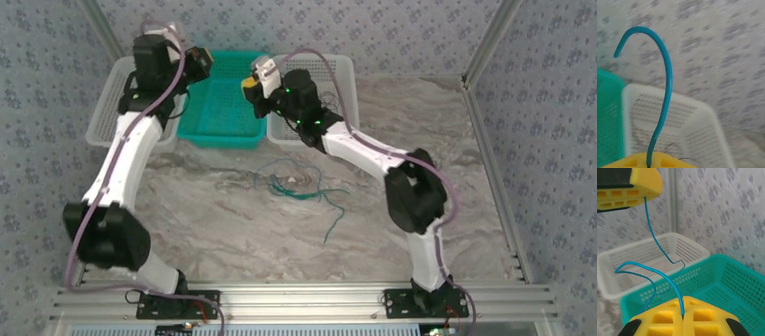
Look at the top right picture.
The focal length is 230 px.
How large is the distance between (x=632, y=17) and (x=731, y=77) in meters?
0.30

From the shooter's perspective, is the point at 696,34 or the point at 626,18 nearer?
the point at 626,18

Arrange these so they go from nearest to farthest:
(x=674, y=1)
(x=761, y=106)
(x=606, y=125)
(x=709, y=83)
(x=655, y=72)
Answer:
(x=674, y=1)
(x=606, y=125)
(x=655, y=72)
(x=709, y=83)
(x=761, y=106)

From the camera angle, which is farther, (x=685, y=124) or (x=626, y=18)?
(x=685, y=124)

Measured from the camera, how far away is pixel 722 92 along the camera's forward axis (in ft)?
2.07

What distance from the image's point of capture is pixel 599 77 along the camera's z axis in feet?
1.42

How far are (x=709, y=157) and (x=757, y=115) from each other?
0.32 m

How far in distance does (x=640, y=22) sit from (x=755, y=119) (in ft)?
1.90

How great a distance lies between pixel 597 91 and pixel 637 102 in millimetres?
91

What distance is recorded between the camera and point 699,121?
59.2 cm

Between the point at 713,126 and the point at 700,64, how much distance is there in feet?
0.52

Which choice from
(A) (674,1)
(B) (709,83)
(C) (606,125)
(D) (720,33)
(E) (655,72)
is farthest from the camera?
(B) (709,83)

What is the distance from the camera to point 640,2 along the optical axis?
359 millimetres

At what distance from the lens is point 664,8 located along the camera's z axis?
14.92 inches

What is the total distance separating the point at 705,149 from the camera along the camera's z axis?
1.839ft

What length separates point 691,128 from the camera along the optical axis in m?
0.60

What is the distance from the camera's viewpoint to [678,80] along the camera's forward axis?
0.55 m

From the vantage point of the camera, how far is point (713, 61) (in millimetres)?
517

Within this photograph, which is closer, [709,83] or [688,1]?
[688,1]

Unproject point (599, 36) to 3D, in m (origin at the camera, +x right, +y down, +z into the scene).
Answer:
(-0.147, -0.085, 0.391)

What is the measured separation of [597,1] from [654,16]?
0.10 meters

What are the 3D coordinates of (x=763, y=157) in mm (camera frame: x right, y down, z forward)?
(274, 245, 812)

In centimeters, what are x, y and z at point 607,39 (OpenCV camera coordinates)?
(-13.4, -8.2, 40.0)
